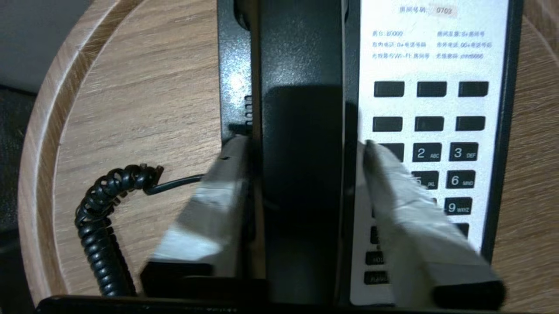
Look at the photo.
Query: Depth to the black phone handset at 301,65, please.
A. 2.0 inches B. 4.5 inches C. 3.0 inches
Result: B.
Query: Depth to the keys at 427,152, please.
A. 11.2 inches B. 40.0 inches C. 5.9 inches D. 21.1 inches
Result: C.
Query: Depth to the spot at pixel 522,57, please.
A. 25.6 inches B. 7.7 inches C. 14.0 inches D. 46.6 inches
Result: B.
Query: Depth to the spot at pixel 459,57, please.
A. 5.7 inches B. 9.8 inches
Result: A.
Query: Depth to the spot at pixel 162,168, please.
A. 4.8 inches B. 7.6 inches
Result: B.
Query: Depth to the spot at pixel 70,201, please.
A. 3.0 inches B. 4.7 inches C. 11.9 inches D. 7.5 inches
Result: D.
